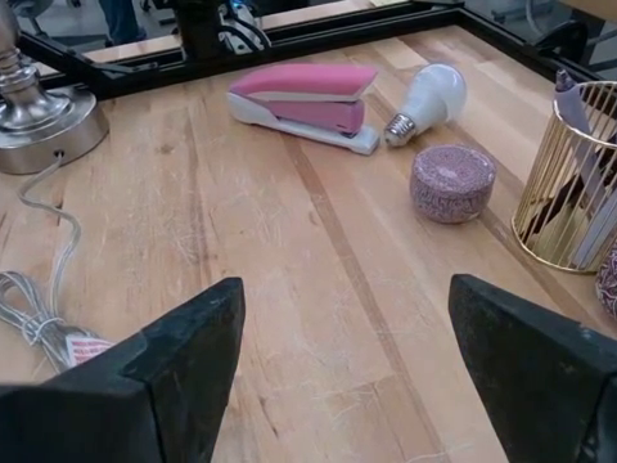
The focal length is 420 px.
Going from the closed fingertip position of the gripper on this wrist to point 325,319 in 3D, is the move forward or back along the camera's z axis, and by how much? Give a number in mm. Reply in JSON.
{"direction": "forward", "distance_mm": 167}

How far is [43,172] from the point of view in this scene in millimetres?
426

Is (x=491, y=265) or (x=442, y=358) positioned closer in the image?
(x=442, y=358)

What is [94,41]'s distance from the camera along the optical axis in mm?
2214

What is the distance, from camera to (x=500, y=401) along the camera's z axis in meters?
0.085

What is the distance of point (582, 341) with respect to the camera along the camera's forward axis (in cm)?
6.9

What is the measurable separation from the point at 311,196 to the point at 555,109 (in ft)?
0.629

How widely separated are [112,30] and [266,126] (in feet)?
7.275

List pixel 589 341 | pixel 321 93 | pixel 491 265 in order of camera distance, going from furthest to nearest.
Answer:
pixel 321 93, pixel 491 265, pixel 589 341

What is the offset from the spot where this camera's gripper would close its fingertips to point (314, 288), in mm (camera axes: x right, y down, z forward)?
(-7, 23, 186)

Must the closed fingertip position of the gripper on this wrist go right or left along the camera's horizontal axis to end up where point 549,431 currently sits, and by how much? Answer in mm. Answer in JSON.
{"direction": "right", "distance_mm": 31}

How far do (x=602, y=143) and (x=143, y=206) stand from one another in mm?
346

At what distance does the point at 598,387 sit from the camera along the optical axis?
0.060m

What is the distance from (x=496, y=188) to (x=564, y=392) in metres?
0.314

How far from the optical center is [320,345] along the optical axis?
0.264 meters

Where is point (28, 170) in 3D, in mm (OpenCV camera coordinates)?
(-289, -63, 426)

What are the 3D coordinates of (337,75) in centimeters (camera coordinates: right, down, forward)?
(2.5, -13.6, 36.0)

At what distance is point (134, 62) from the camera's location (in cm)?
55.4

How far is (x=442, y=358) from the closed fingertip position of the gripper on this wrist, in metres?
0.169

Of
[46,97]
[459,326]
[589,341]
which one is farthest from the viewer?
[46,97]

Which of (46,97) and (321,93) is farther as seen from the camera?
(46,97)

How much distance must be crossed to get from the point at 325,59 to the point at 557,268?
0.397 m

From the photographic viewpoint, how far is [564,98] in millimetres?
234

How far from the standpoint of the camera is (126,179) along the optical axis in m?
0.407

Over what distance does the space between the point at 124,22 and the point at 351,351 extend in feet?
7.992

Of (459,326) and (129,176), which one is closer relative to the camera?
(459,326)

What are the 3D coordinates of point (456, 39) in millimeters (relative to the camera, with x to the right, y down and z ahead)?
(204, -263, 563)
